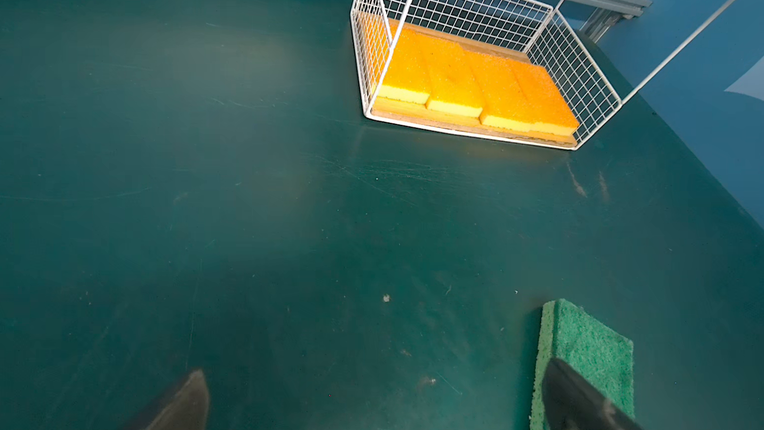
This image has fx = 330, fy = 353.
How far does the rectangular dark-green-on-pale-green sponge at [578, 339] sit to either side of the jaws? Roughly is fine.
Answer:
Maybe 16 centimetres to the right.
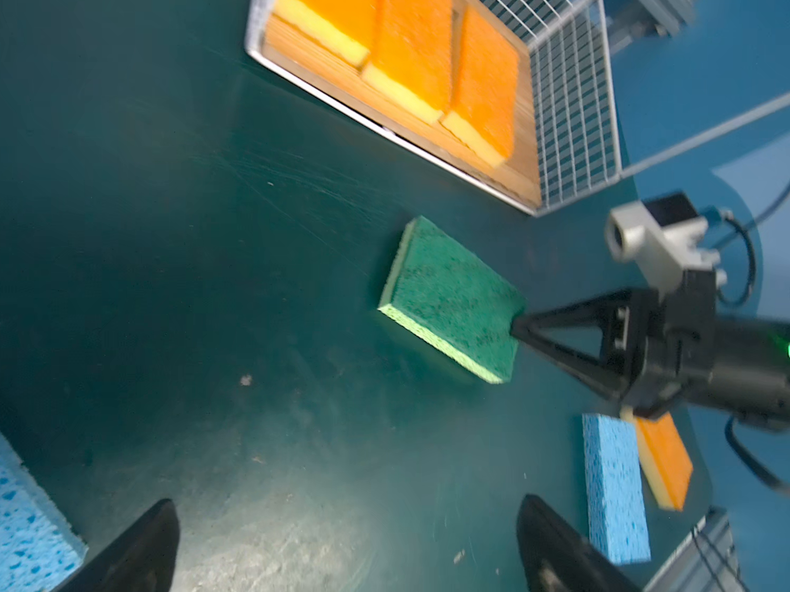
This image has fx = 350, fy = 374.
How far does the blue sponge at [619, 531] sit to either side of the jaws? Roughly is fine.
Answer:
Maybe 25 centimetres to the right.
